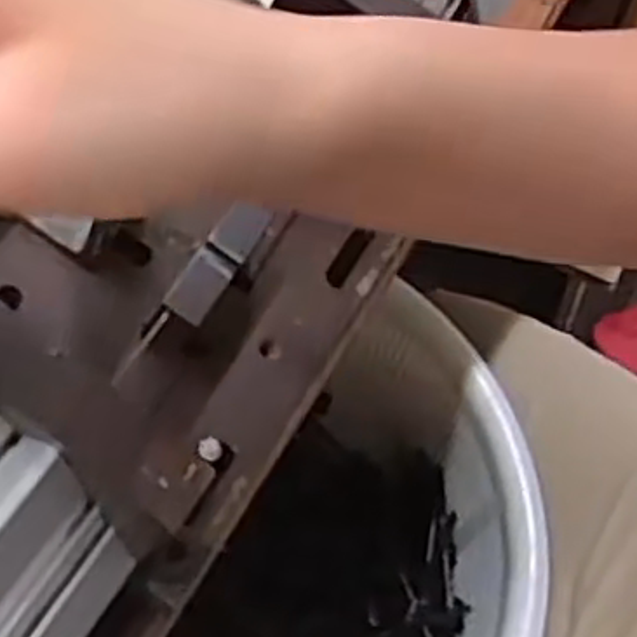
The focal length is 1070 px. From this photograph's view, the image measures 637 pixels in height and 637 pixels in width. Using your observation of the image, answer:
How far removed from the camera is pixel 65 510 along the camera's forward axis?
277 mm

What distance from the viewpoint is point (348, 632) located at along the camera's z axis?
58.2 cm

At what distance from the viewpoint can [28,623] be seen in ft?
0.89

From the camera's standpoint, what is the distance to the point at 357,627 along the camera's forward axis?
58.4cm

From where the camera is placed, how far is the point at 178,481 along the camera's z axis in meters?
0.27

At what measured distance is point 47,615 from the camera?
27.7 cm

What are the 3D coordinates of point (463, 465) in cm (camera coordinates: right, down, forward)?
(8.1, 8.0, 62.5)

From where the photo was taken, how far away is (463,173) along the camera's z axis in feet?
0.83

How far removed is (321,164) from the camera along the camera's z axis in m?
0.21

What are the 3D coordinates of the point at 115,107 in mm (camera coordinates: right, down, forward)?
(-34, -35, 173)

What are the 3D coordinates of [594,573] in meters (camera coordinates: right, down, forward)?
(0.129, 0.118, 0.534)

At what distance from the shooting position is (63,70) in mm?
169
